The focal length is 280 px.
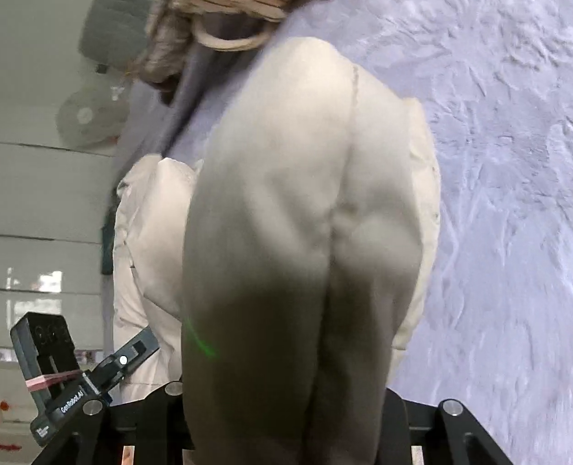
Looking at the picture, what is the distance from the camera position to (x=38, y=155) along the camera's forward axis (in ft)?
4.72

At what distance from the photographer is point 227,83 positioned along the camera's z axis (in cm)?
40.3

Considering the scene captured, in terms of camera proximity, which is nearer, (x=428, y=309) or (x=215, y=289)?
(x=215, y=289)

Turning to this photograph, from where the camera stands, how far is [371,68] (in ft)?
0.63

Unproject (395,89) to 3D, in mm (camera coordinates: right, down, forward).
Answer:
(78, -103, 173)

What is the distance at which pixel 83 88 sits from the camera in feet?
4.53

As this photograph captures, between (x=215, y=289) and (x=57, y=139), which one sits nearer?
(x=215, y=289)

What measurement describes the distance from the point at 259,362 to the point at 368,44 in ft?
0.82

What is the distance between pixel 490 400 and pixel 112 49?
1852 mm

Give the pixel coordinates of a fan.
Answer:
(88, 119)

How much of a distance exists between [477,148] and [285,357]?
0.15 metres

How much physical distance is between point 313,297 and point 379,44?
0.752ft

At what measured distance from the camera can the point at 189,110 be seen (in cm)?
45.3

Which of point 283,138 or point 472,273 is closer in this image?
point 283,138

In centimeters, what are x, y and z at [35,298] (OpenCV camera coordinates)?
(-167.3, 38.0, 128.6)

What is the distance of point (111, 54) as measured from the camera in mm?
1147

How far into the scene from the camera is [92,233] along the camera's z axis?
170.9 cm

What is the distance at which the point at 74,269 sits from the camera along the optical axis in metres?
1.55

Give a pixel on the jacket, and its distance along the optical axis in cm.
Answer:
(302, 227), 5.5 cm
